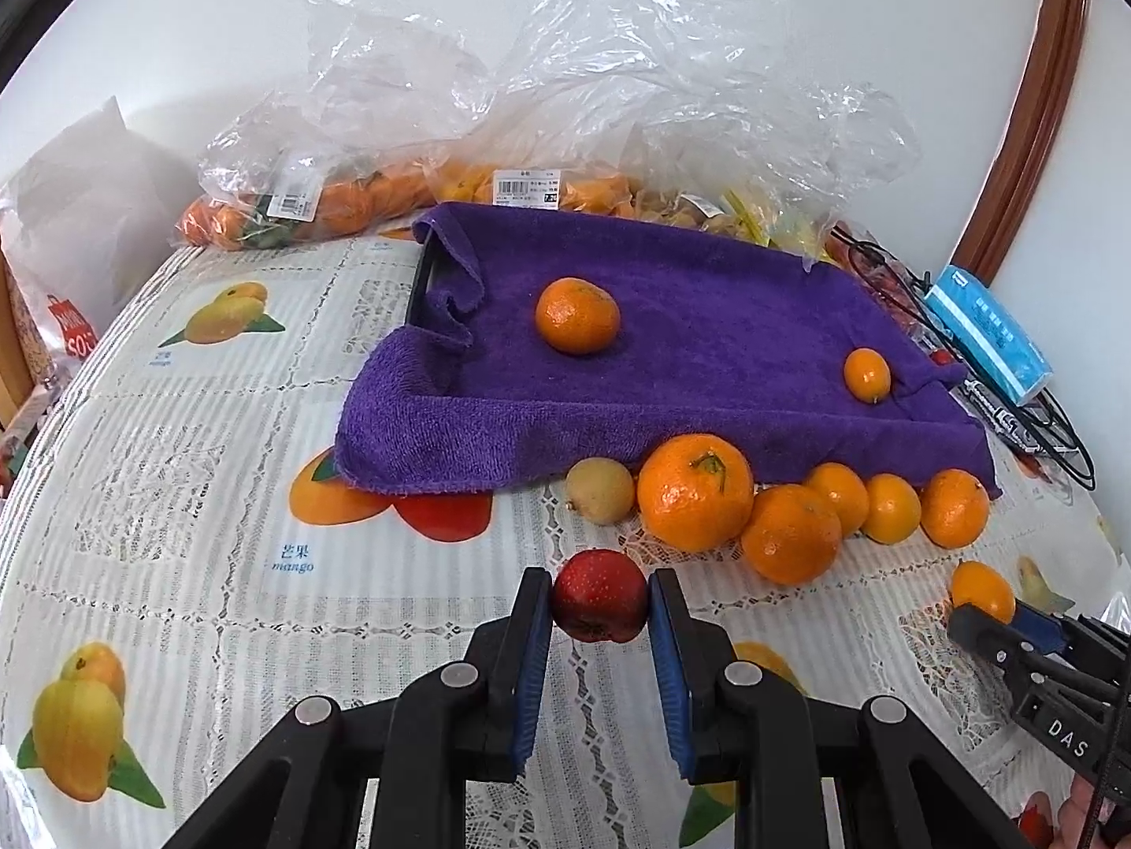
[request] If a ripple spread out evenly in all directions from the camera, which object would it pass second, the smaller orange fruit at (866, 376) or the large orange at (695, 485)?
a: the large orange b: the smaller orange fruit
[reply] b
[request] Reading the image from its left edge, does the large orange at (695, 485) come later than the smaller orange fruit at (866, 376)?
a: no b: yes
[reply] a
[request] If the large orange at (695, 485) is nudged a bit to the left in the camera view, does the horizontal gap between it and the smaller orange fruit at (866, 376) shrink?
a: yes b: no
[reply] b
